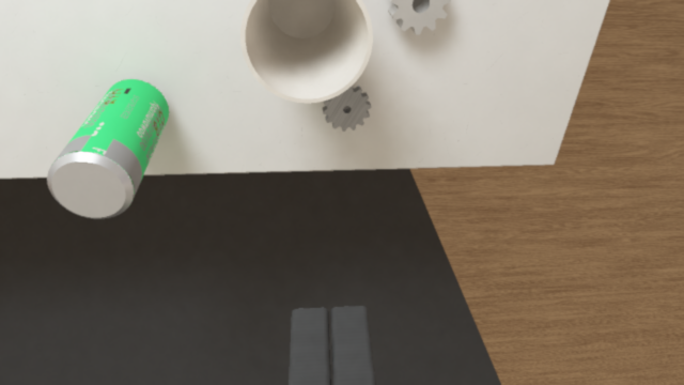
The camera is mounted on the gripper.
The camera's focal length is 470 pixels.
(1) what is distance of the point at (x=496, y=170) to the camera
A) 26.1 inches B) 209.2 inches C) 52.3 inches D) 104.6 inches
Solution: C
(2) Using depth, how far is the gear seen at (x=417, y=14) from the can seen at (x=110, y=151)?
A) 9.9 inches B) 4.8 inches
Solution: A
(3) what is distance of the gear seen at (x=417, y=14) to the camera
A) 3.2 inches B) 5.3 inches C) 9.0 inches D) 15.0 inches
Solution: D
(4) The can seen at (x=110, y=151) is how far from the camera?
A) 12.2 inches B) 5.7 inches
Solution: A
(5) Judge whether the point at (x=583, y=135) lies more than 90 inches away from the camera.
A) Yes B) No
Solution: B
(6) What depth does the camera see the point at (x=167, y=339) at?
A) 14.1 inches B) 115.9 inches C) 28.4 inches D) 57.4 inches
Solution: C
(7) Depth reading at the point at (x=28, y=24)?
A) 1.5 inches B) 3.2 inches C) 6.8 inches D) 14.7 inches
Solution: D
